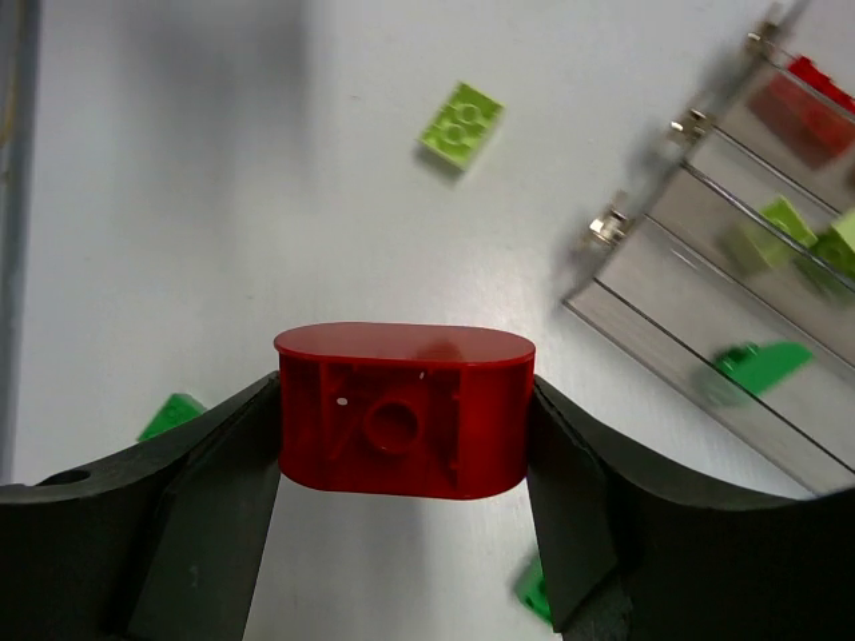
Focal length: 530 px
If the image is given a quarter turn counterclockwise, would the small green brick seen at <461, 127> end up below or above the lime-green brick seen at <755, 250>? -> below
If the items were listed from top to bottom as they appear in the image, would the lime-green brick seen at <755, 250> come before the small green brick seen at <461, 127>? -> no
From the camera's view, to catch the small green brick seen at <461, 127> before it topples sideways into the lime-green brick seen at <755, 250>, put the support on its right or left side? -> right
